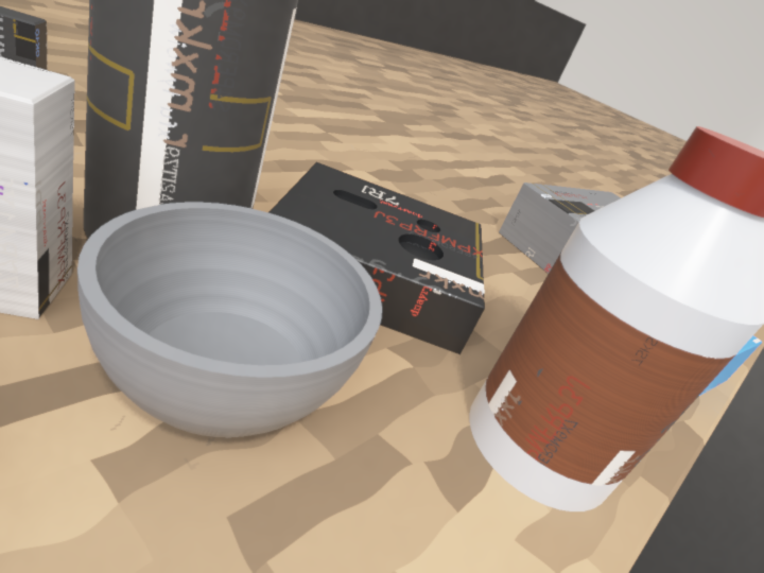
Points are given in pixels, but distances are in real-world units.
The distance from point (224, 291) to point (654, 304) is 14.1 centimetres.
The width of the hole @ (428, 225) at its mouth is 1.3 centimetres.
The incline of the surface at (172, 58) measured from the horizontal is 90°.
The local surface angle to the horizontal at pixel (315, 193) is 0°.
